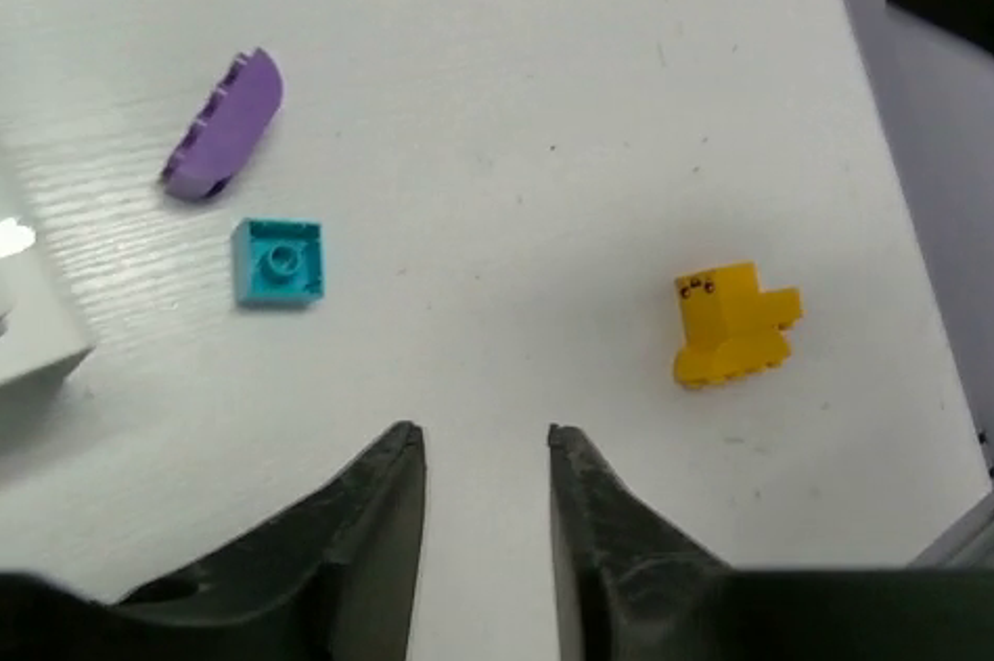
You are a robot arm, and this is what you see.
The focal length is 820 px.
Q1. Treated as a south-up map, would the small teal square plastic brick at (x=277, y=254) lie to the south of the purple lego at (x=218, y=145)?
1) no
2) yes
A1. 1

Q2. Which way does the small teal square plastic brick at (x=277, y=254) travel if it's shoved inward, toward the photo's middle, left or right?
1) right
2) left
A2. 1

Q3. In OpenGL-style texture coordinates with v = 0 at the bottom of the image, which has the greater v, the purple lego at (x=218, y=145) or the small teal square plastic brick at (x=277, y=254)?
1) the small teal square plastic brick
2) the purple lego
A3. 2

Q4. In a left-to-right scan of the image, is the small teal square plastic brick at (x=277, y=254) met after or before the midpoint?
1) before
2) after
A4. 1

